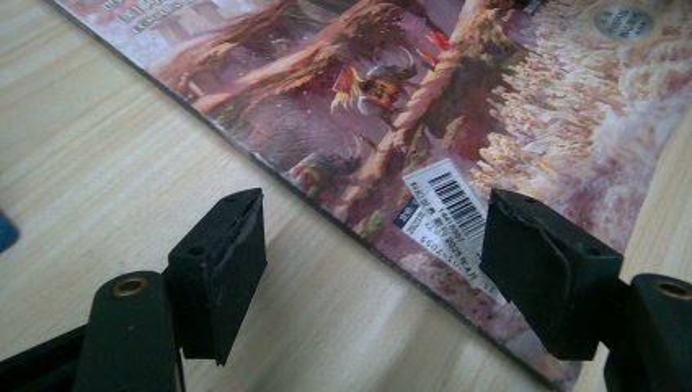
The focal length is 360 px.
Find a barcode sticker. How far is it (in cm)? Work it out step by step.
Pixel: (441, 219)
Edge pixels: (410, 173), (501, 302)
Size in the image = √((501 − 410)² + (302 − 173)²) = 158 px
Real size ≈ 5.0 cm
Distance = focal length × real size / size in the image = 360 × 5.0 / 158 = 11.4 cm
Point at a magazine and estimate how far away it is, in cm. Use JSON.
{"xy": [407, 103], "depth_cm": 13.6}
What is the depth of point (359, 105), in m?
0.13
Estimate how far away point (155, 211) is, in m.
0.11
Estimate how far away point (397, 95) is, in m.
0.14
